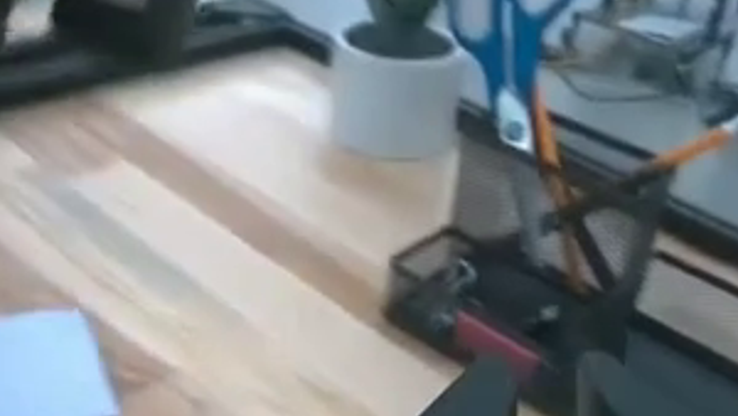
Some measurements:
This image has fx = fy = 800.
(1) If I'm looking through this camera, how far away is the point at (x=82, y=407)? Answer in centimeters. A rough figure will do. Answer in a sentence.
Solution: Seen from the camera, the point at (x=82, y=407) lies at a depth of 36 cm.
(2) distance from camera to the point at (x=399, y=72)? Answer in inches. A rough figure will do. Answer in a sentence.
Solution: The camera sees the point at (x=399, y=72) at a depth of 22 in.
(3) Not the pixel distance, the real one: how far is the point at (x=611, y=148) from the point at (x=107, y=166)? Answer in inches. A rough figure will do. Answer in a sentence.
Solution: The distance of the point at (x=611, y=148) from the point at (x=107, y=166) is about 13 in.
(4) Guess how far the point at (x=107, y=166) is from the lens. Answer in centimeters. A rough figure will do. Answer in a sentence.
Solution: The range from the camera to the point at (x=107, y=166) is 54 cm.
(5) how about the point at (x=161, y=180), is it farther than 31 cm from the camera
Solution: yep
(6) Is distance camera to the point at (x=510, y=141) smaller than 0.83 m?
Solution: yep
